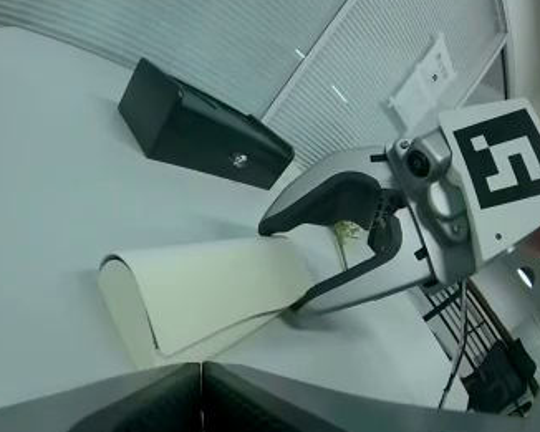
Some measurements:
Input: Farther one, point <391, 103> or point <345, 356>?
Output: point <391, 103>
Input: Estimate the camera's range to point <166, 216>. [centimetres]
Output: 19.7 cm
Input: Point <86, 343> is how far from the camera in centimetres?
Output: 8.2 cm
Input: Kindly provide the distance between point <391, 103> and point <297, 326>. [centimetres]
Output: 145.8 cm
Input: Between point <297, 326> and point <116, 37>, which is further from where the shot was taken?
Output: point <116, 37>
